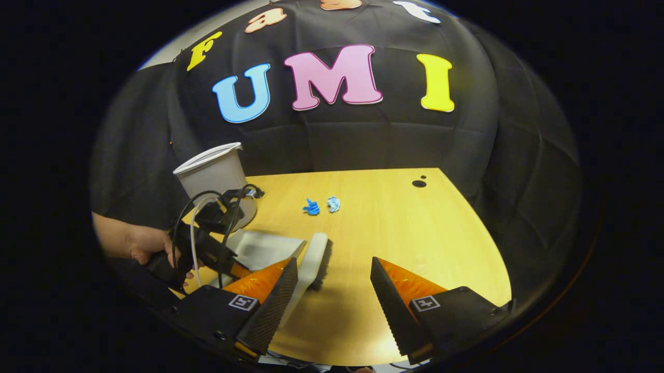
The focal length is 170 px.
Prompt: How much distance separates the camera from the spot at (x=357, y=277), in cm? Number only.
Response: 28.7

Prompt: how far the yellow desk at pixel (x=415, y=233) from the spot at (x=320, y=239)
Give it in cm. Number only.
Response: 23.8

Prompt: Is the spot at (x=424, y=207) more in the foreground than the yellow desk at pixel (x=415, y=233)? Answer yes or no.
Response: no

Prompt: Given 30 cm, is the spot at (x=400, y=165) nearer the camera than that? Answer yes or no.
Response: no

